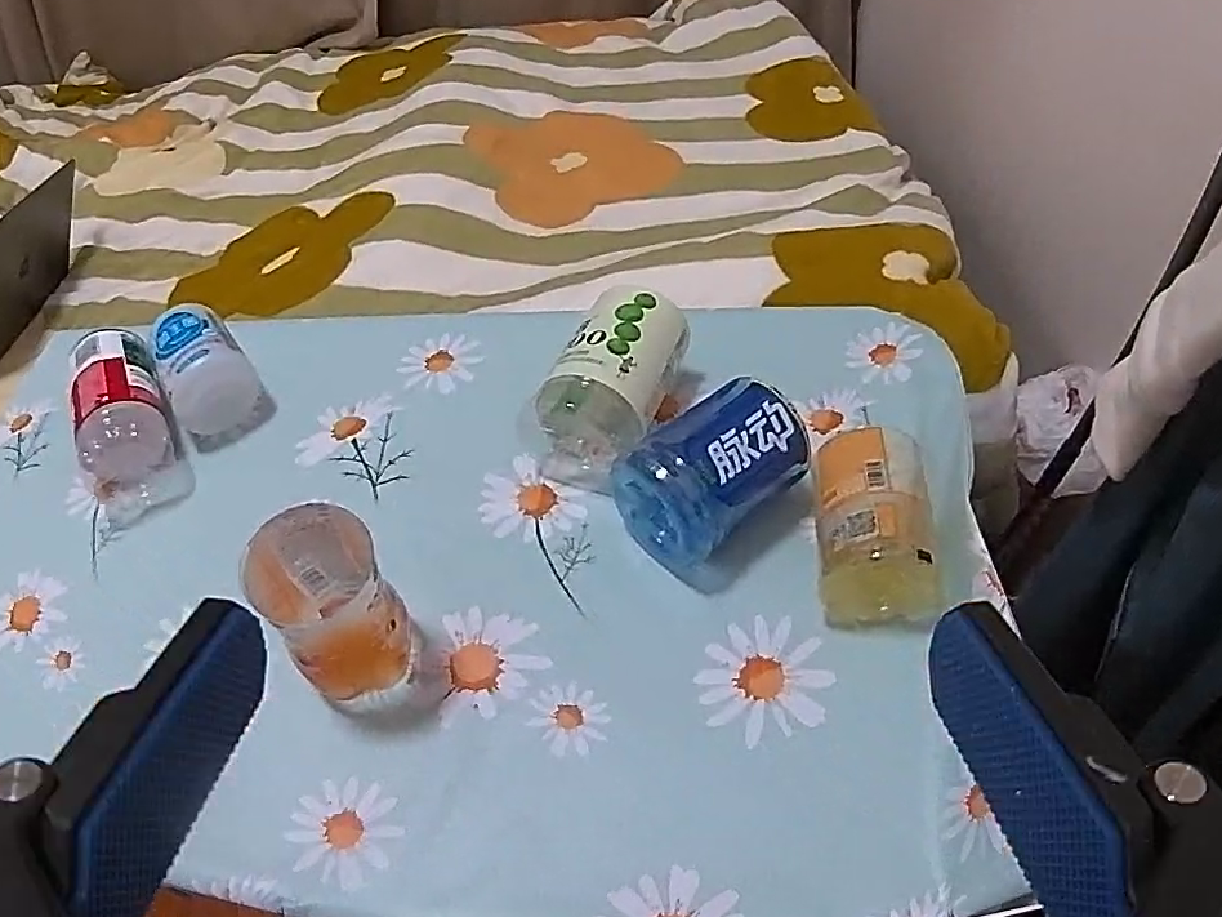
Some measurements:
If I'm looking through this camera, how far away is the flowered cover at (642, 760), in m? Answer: Approximately 0.323 m
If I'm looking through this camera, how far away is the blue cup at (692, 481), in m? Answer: Approximately 0.364 m
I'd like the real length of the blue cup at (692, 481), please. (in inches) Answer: Approximately 4.1 in
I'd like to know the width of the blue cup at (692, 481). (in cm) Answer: Approximately 6.1 cm
